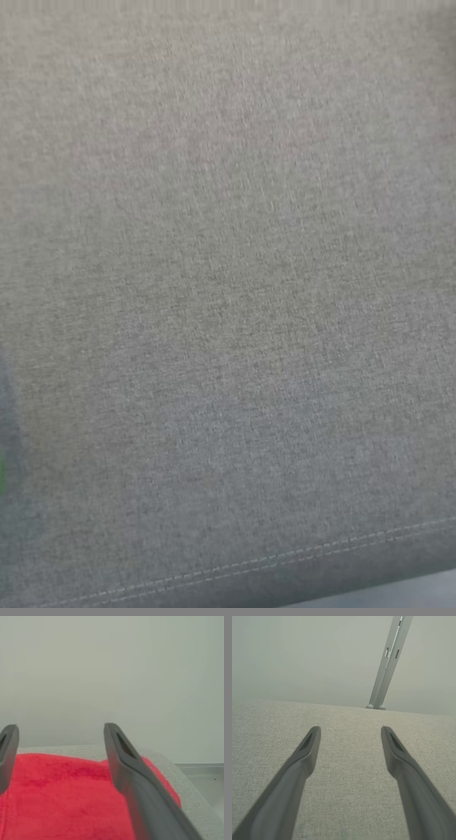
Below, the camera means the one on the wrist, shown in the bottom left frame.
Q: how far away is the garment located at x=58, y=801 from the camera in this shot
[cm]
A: roughly 23.0 centimeters
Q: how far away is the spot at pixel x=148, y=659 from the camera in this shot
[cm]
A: roughly 62.7 centimeters
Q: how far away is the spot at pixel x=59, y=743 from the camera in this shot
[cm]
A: roughly 71.0 centimeters
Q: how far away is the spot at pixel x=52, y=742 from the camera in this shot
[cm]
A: roughly 69.8 centimeters
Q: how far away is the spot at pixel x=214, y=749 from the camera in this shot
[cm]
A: roughly 90.8 centimeters
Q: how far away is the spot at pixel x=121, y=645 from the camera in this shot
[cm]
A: roughly 58.1 centimeters
